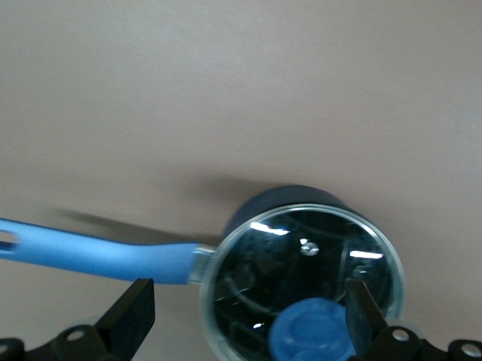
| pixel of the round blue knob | column 309, row 333 |
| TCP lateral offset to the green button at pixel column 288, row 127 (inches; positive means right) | green button not found |
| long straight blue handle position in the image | column 93, row 252 |
